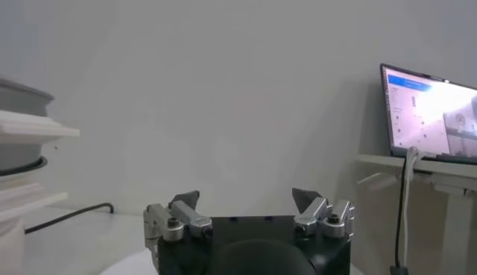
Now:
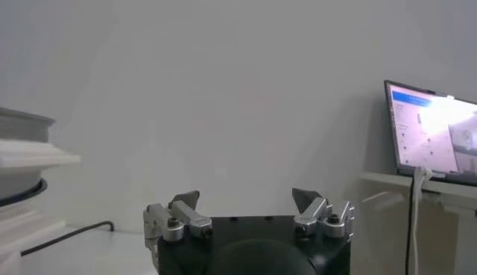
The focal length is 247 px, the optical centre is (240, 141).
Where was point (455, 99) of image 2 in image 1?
[450, 82]
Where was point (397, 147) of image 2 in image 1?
[391, 130]
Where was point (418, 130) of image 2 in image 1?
[412, 113]
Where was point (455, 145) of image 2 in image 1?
[448, 128]
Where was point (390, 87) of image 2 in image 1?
[385, 70]
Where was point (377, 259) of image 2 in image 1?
[370, 239]
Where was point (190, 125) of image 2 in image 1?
[187, 109]
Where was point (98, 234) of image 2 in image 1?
[97, 215]
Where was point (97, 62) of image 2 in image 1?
[91, 44]
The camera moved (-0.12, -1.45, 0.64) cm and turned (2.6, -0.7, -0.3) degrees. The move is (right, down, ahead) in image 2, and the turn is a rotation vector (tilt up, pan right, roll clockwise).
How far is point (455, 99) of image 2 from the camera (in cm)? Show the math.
Same point in image 1: (450, 82)
Lens distortion: small
With the camera's turn undone = (450, 82) rotated by (-2.6, 0.7, 0.3) degrees = (453, 94)
Disparity in y = 94 - 99 = -5 px, too small to triangulate
Depth ≈ 75.0 cm
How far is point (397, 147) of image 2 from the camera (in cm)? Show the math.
Same point in image 1: (391, 130)
Lens distortion: small
With the camera's turn undone = (391, 130) rotated by (-2.6, 0.7, 0.3) degrees = (395, 142)
Disparity in y = 142 - 147 = -5 px, too small to triangulate
Depth ≈ 63.6 cm
